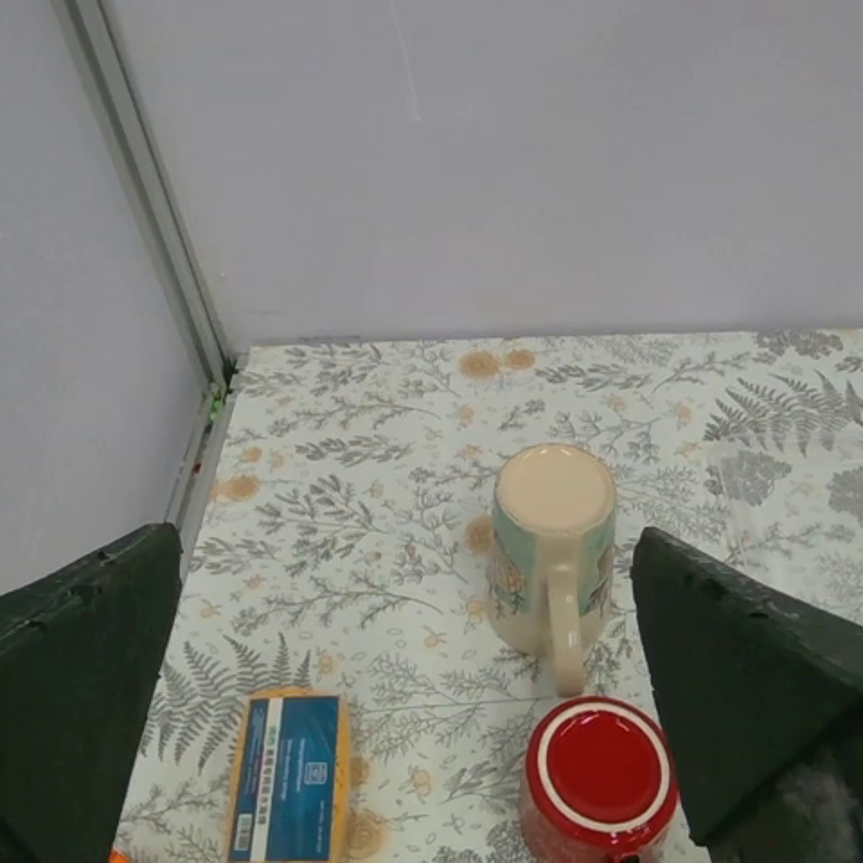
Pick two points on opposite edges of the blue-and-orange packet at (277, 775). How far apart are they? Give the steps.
Real size ≈ 7.1 cm
Edge pixels: (233, 774), (346, 778)
Size in pixels = √((346 − 233)² + (778 − 774)²) = 113 px
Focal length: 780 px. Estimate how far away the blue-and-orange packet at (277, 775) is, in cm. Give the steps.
Distance = focal length × real size ÷ size in pixels = 780 × 7.1 ÷ 113 = 49.0 cm
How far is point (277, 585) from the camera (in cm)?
61.2
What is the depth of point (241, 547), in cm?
64.0
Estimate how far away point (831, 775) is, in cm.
7.7
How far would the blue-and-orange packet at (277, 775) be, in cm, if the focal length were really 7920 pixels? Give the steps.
Distance = focal length × real size ÷ size in pixels = 7920 × 7.1 ÷ 113 = 497.6 cm
